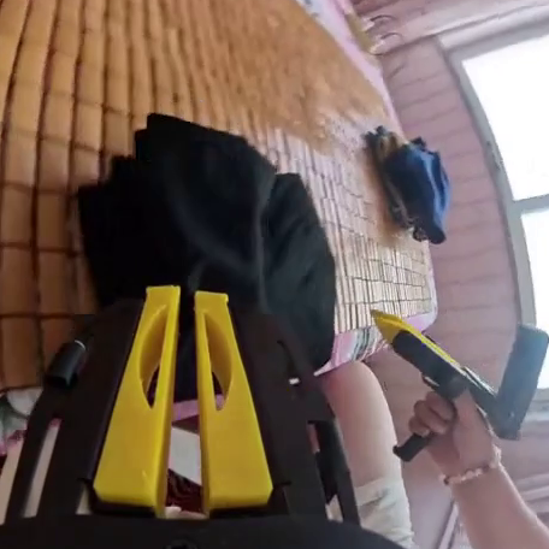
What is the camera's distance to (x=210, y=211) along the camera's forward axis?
195 millimetres

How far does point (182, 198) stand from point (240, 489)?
16.3 cm

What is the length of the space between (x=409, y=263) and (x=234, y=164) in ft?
3.04

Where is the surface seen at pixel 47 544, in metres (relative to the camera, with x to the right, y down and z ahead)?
(-0.035, 0.045, 0.036)

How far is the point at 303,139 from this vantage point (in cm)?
54.2

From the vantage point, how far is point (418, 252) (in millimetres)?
1169

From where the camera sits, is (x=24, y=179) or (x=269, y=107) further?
(x=269, y=107)

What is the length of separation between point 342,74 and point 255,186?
0.89 m

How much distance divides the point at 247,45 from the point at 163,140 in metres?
0.40

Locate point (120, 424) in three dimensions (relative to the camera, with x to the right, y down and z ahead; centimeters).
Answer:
(-3.3, 3.4, 6.5)

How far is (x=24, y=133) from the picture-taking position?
0.17m

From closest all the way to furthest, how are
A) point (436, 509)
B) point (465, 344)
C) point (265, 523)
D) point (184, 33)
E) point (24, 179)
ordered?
1. point (265, 523)
2. point (24, 179)
3. point (184, 33)
4. point (436, 509)
5. point (465, 344)

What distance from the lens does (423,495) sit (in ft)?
4.69

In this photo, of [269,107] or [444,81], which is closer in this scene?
[269,107]

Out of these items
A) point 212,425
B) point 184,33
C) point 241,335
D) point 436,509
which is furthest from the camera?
point 436,509

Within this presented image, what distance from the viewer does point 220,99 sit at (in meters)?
0.37

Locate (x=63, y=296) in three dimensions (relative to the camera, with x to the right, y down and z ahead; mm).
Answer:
(-130, 13, 181)

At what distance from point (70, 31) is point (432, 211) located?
2.831 ft

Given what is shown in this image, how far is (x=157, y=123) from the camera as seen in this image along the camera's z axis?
0.639 feet

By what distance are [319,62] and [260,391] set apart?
2.857 ft

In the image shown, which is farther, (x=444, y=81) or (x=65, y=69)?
(x=444, y=81)

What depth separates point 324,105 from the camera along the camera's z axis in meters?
0.68

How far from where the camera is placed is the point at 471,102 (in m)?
1.79
